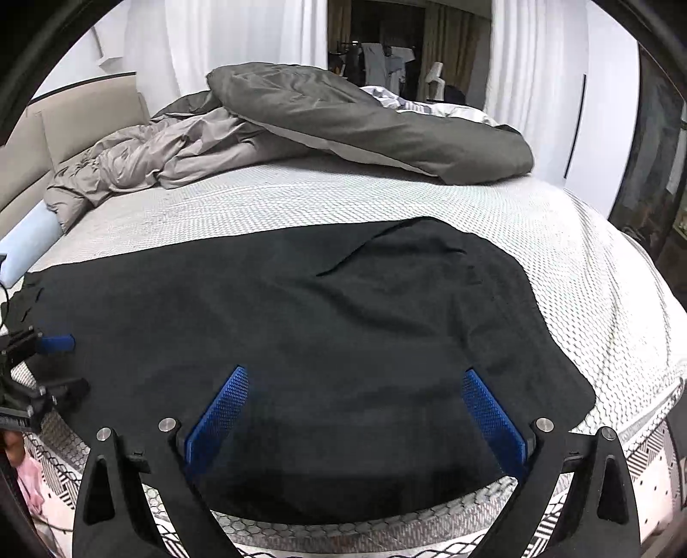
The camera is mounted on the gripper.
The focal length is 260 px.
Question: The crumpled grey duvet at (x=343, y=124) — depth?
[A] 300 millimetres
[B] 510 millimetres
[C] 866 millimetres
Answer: [B] 510 millimetres

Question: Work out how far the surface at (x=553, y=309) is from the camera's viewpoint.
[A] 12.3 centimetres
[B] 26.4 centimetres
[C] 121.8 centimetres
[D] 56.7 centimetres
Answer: [B] 26.4 centimetres

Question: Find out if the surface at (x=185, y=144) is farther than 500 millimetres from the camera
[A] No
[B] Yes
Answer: [B] Yes

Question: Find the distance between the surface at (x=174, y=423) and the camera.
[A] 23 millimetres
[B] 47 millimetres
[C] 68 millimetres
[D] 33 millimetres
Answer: [C] 68 millimetres

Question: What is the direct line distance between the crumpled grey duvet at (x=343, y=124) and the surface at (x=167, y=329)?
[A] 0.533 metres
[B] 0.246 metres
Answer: [A] 0.533 metres

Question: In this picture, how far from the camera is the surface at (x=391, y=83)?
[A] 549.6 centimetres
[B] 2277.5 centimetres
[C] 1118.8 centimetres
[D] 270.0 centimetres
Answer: [D] 270.0 centimetres

